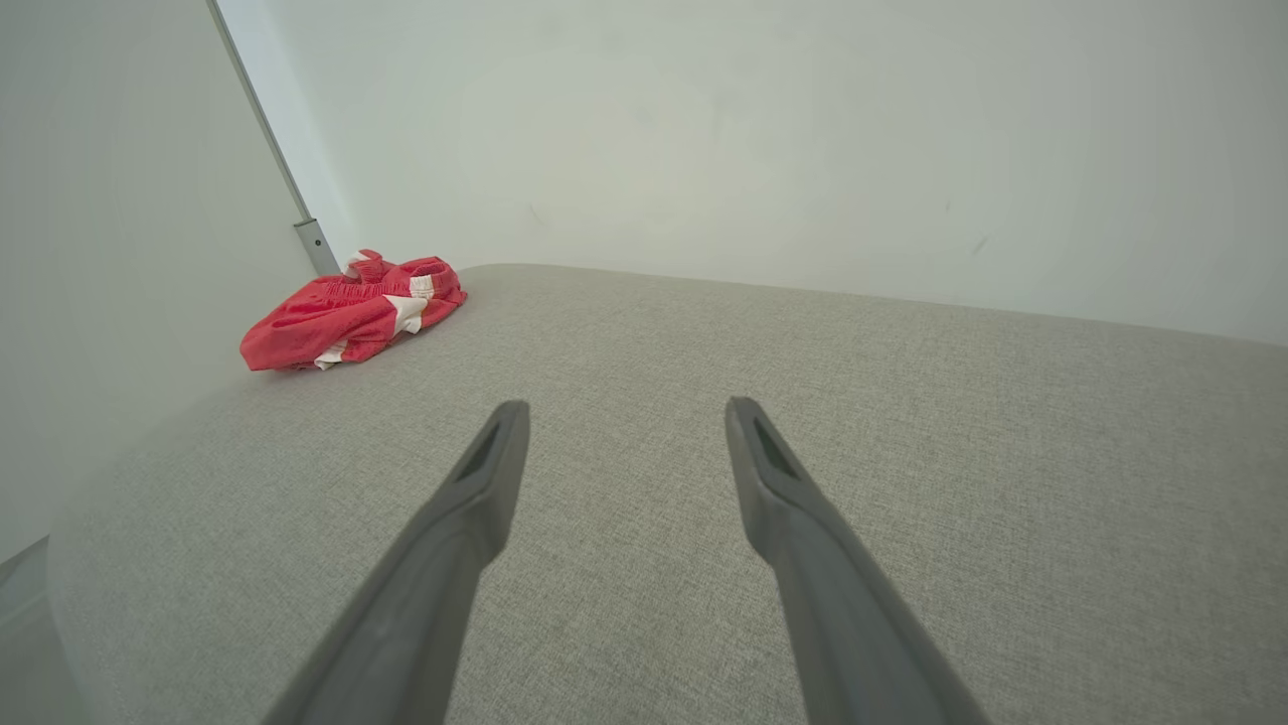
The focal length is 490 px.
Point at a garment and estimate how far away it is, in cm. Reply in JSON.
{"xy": [348, 312], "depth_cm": 39.2}
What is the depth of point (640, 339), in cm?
34.9
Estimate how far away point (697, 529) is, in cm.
20.6
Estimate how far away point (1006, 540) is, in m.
0.177
